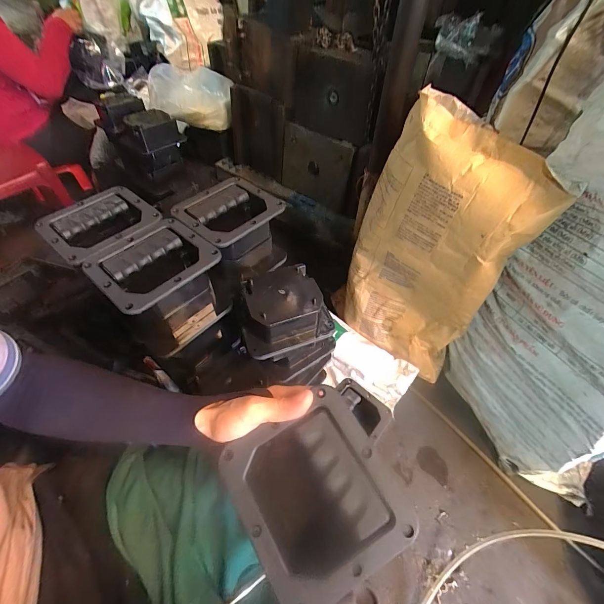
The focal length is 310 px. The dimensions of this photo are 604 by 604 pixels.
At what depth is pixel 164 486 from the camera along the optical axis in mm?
354

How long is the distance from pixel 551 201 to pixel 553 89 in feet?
0.98

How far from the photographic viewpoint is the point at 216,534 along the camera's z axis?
0.32 m

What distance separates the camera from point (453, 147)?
559mm

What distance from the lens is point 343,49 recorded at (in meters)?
1.03

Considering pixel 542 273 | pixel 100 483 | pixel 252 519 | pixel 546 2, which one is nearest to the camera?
pixel 252 519

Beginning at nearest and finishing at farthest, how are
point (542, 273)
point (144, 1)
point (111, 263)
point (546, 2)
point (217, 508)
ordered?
point (217, 508), point (111, 263), point (542, 273), point (546, 2), point (144, 1)

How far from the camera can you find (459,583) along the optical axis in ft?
2.09

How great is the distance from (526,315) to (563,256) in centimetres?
14.8

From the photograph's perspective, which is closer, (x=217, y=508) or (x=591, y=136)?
(x=217, y=508)

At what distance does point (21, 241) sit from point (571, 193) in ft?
6.32

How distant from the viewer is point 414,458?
2.555 ft

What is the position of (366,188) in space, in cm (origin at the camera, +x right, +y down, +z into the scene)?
(21.0, -37.3, 100.4)

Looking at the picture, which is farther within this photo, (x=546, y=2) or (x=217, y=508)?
(x=546, y=2)

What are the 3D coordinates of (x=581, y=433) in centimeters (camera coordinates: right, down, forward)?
(53.3, 25.1, 58.6)

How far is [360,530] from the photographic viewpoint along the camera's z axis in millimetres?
256

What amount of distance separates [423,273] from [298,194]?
84.0cm

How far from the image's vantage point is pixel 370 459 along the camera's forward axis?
28.1 centimetres

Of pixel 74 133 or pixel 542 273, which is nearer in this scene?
pixel 542 273

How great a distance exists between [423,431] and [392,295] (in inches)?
14.83

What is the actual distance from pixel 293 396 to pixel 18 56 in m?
1.76

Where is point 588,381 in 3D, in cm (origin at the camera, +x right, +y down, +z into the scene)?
(52.2, 14.5, 55.9)

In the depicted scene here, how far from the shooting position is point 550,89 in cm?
62.2
